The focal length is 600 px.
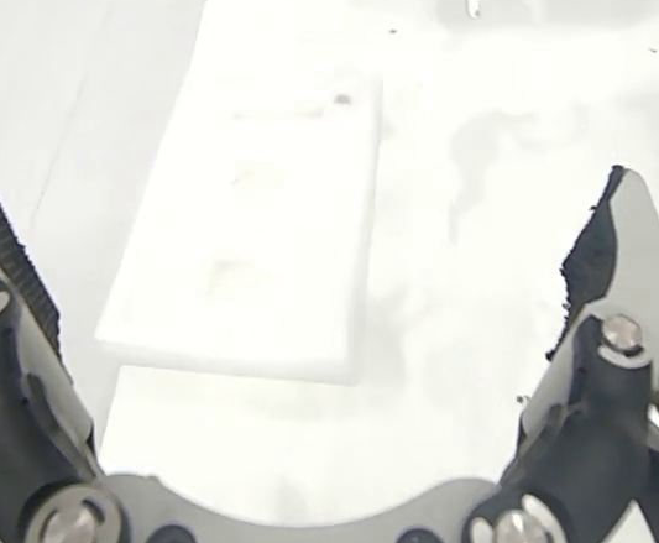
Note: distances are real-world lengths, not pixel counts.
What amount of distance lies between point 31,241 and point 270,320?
44.86 inches

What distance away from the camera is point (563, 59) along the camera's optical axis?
1.797 ft

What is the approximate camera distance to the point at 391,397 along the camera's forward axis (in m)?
0.45

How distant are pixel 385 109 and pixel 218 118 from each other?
164mm

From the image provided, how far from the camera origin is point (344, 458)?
0.43 m

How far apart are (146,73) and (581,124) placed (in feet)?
4.41

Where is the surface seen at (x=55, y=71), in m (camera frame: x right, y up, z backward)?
(-0.817, 0.581, -1.641)

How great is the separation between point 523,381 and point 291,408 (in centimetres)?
16.4

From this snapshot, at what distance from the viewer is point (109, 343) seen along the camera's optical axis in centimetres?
46.4

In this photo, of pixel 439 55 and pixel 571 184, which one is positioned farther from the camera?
pixel 439 55

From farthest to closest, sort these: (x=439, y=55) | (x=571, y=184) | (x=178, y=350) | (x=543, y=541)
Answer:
1. (x=439, y=55)
2. (x=571, y=184)
3. (x=178, y=350)
4. (x=543, y=541)

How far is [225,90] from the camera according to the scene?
0.57 m

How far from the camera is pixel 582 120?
20.26 inches

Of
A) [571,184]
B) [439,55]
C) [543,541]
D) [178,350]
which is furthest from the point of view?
[439,55]

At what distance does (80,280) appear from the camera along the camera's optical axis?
1.31 metres

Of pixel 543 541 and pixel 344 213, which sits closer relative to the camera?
pixel 543 541

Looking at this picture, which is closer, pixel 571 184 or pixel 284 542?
pixel 284 542

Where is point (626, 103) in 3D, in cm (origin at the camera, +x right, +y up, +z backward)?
(26.4, 14.6, -51.4)

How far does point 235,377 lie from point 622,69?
1.429ft

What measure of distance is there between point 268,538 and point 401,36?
2.006ft

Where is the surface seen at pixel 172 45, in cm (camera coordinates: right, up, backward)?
(-44.9, 63.7, -159.2)

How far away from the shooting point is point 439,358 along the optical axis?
451mm

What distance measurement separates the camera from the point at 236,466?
44.5 cm
